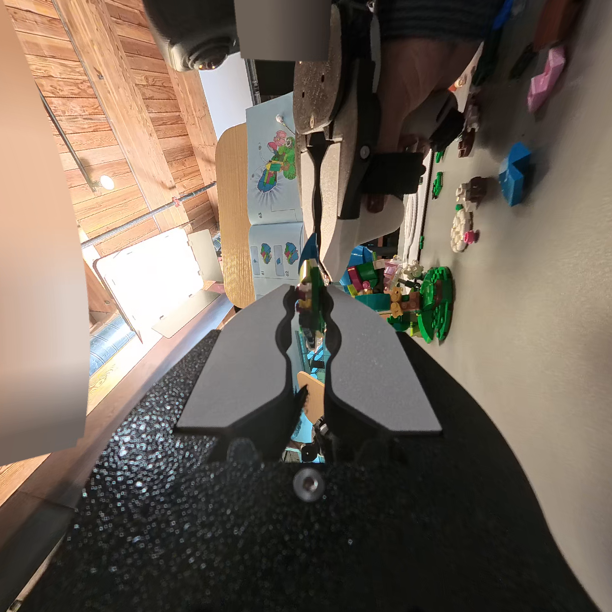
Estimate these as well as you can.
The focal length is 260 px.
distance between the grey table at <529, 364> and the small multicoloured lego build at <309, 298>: 91 mm
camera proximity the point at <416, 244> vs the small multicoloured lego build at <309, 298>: the small multicoloured lego build at <309, 298>
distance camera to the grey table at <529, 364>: 96 mm
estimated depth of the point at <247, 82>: 3211 mm
